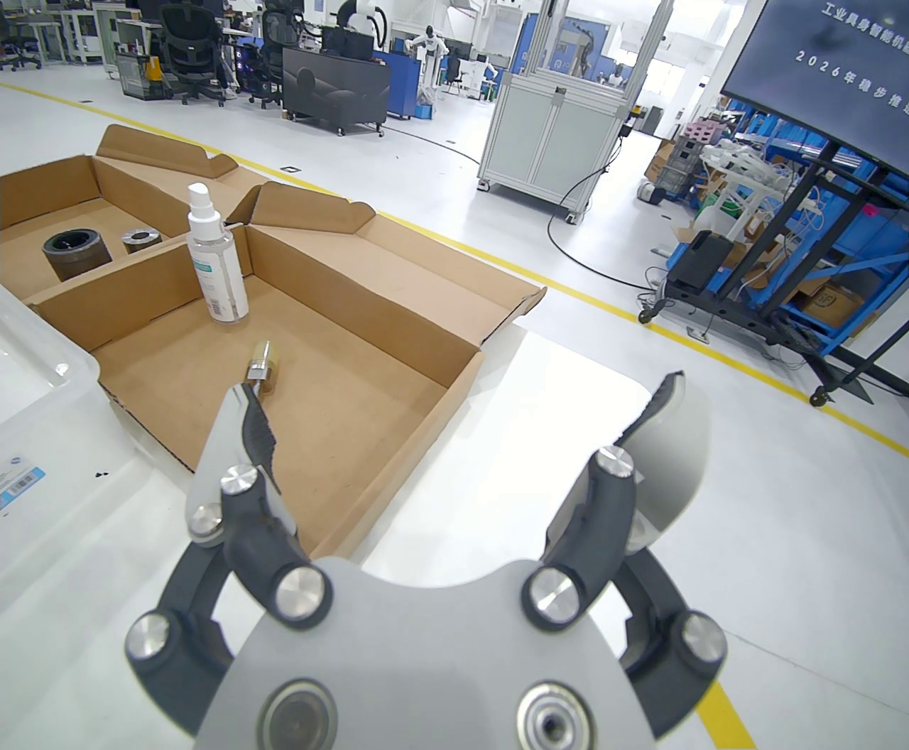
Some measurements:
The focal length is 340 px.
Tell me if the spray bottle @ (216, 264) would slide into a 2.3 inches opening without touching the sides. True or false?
true
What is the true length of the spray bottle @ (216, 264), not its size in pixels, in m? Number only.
0.141
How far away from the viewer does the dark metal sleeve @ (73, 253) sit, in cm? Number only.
31.0
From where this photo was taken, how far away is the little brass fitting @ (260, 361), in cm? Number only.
32.5
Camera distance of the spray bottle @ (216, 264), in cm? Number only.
32.7
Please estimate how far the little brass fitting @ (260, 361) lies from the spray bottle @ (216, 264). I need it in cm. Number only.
10.6
